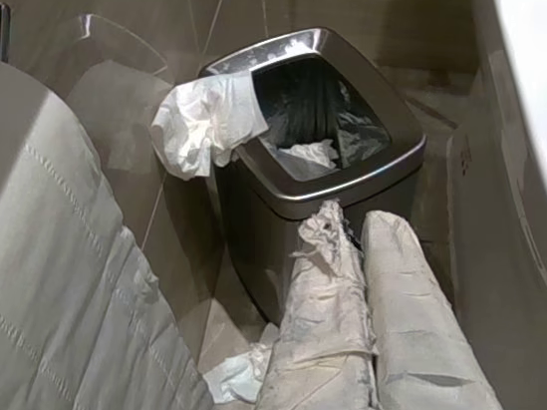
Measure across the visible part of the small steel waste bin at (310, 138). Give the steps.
Physical size ≈ 21.7 cm
Edge pixels: (222, 211), (384, 78)
Apparent size = √((384 − 222)² + (211 − 78)²) = 210 px
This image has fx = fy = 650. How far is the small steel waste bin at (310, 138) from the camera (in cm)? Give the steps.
Distance from the camera = focal length × physical size ÷ apparent size = 650 × 21.7 ÷ 210 = 67.2 cm
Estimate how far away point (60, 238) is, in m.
0.23
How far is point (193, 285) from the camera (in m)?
0.77
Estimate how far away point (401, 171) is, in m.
0.62
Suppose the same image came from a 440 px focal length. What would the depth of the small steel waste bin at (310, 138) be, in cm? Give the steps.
Distance from the camera = focal length × physical size ÷ apparent size = 440 × 21.7 ÷ 210 = 45.5 cm
